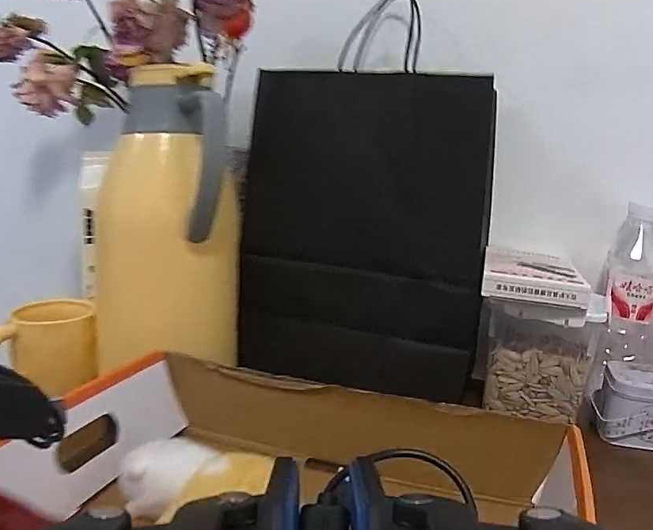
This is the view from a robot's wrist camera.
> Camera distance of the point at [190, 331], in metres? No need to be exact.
Close to 0.50 m.
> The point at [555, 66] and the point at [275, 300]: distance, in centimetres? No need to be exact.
roughly 40 cm
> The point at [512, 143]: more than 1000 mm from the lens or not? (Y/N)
N
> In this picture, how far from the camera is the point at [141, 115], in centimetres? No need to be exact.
49 cm from the camera.
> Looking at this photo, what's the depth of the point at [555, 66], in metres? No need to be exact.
That's 0.59 m.
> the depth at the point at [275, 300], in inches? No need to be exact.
Around 24 in.
